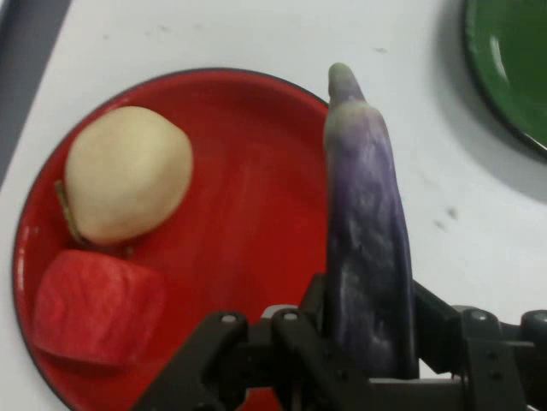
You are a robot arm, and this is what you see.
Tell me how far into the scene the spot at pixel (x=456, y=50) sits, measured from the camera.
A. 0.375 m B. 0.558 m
A. 0.375 m
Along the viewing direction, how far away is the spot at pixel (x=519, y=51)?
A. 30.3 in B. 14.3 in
B. 14.3 in
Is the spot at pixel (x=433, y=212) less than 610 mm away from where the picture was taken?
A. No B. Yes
B. Yes
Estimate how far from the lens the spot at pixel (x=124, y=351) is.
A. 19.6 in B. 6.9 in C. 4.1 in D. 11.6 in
D. 11.6 in
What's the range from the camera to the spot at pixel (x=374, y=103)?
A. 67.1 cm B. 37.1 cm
B. 37.1 cm
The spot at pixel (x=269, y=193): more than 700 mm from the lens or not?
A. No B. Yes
A. No
